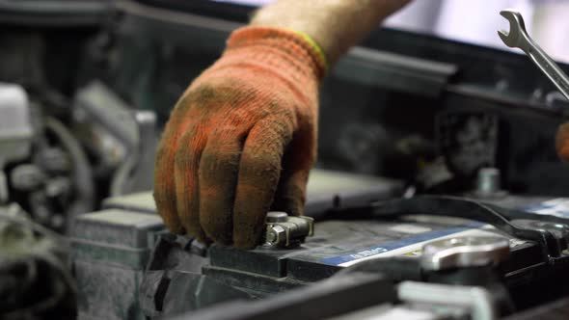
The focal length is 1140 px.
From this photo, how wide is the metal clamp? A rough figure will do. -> 4 centimeters
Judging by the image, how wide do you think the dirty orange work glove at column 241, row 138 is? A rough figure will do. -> 12 centimeters
